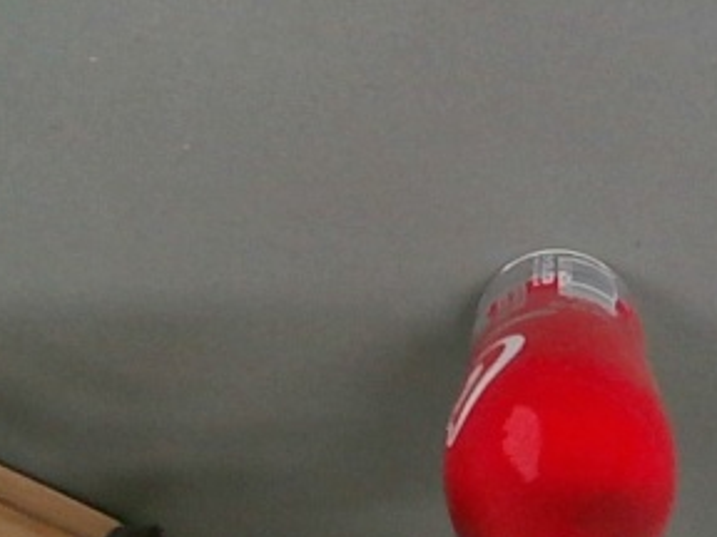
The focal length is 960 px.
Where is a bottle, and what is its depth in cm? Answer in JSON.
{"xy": [561, 463], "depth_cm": 18.3}
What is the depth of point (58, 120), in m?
0.31
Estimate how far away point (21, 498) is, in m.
0.31
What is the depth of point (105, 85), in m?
0.30
